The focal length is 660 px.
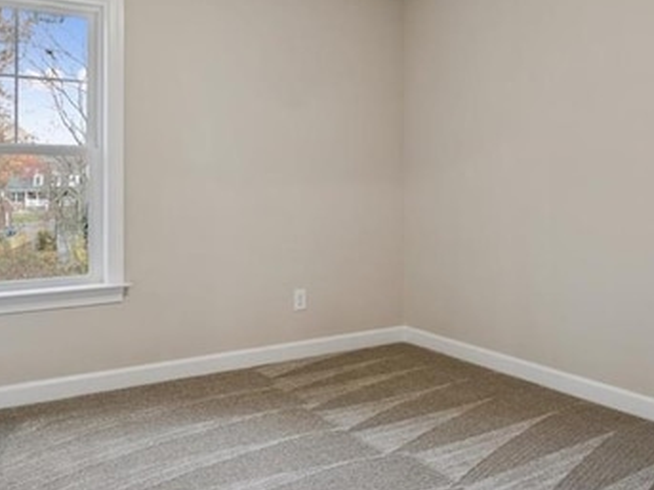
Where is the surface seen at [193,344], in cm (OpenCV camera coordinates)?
(-75, 55, 375)

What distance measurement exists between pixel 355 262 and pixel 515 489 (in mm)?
2035

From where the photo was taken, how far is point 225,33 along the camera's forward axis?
3674mm

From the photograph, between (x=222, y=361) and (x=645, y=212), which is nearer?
(x=645, y=212)

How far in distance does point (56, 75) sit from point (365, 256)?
221cm

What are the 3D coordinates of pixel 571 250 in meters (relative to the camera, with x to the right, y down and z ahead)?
(1.25, 0.02, 3.54)

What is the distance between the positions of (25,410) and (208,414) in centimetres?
87

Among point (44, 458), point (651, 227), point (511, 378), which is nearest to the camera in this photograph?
point (44, 458)

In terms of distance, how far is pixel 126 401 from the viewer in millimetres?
3310

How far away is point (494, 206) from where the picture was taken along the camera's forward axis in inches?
154

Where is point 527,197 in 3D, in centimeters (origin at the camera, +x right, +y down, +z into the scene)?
(109, -27, 372)

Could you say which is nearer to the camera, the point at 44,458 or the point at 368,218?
the point at 44,458

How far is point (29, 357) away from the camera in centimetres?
323

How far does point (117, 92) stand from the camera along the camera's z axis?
332 centimetres

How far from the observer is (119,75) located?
131 inches

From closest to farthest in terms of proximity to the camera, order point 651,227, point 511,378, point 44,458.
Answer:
1. point 44,458
2. point 651,227
3. point 511,378

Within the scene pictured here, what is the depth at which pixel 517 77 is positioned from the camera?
369 centimetres

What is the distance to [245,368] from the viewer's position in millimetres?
3890

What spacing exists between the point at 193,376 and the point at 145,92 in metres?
1.58

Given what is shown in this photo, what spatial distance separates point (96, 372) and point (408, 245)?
2.16 m

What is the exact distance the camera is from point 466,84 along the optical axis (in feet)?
13.1

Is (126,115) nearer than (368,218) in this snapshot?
Yes

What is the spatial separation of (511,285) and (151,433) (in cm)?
211
